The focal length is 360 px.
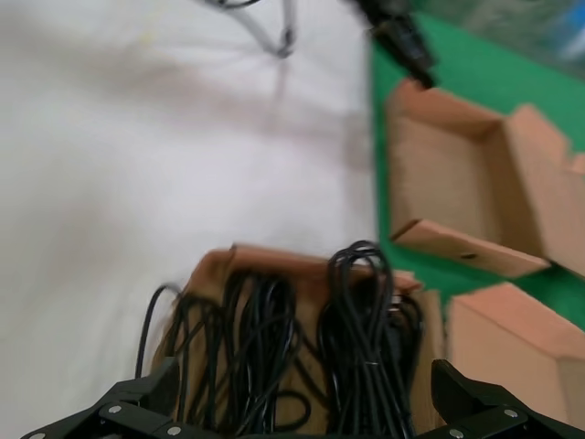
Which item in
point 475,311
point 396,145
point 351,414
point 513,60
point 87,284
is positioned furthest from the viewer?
point 513,60

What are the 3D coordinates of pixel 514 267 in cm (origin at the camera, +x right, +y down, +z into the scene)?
(25.5, 5.3, 41.2)

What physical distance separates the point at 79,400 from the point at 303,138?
36.8 centimetres

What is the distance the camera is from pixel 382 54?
2.056 ft

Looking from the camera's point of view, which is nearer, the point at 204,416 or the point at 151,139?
the point at 204,416

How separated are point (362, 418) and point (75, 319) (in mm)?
241

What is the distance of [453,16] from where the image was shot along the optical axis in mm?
831

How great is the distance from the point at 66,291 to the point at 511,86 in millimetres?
793

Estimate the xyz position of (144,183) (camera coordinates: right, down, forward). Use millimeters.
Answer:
(-156, -40, 372)

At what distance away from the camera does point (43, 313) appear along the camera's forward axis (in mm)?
283

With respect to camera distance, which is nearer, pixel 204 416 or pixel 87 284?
pixel 204 416

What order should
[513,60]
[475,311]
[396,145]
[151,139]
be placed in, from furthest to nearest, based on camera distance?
[513,60]
[396,145]
[151,139]
[475,311]

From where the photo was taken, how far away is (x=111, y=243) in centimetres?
32.9

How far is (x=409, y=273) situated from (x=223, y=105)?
1.022 feet

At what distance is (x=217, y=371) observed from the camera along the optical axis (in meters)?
0.298

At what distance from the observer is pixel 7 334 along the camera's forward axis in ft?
0.881

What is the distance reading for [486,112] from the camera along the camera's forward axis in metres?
0.527

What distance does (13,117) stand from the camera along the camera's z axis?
362 mm

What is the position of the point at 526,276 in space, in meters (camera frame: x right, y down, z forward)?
(0.290, 0.069, 0.443)

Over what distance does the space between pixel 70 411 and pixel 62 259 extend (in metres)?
0.123

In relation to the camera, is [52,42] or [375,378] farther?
[52,42]

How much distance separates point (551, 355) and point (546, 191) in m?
0.227

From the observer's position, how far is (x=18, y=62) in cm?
39.8
